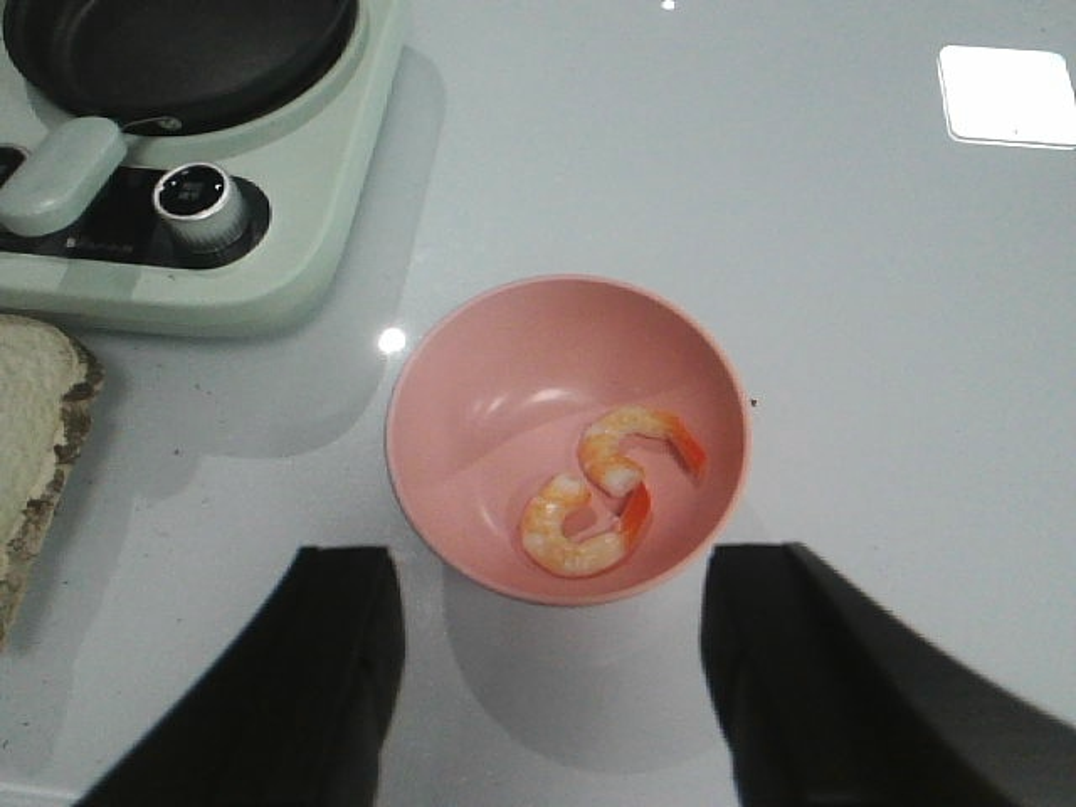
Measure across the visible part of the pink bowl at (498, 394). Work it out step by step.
True size ≈ 13.2 cm
Edge pixels: (387, 440), (748, 440)
Size in pixels = 748 − 387 = 361 px
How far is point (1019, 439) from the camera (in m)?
0.362
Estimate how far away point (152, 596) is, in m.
0.340
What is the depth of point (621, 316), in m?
0.340
